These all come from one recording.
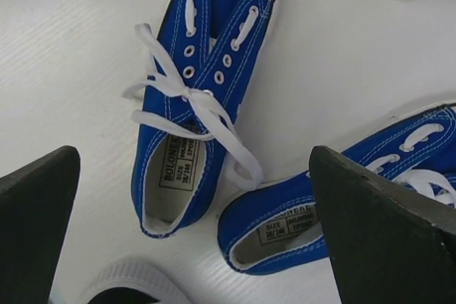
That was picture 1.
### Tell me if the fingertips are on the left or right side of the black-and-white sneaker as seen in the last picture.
right

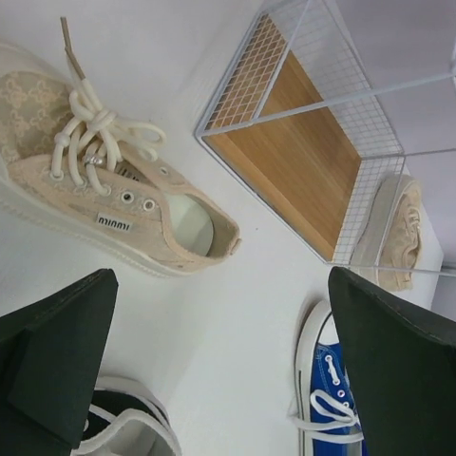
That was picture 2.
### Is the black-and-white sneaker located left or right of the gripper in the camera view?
left

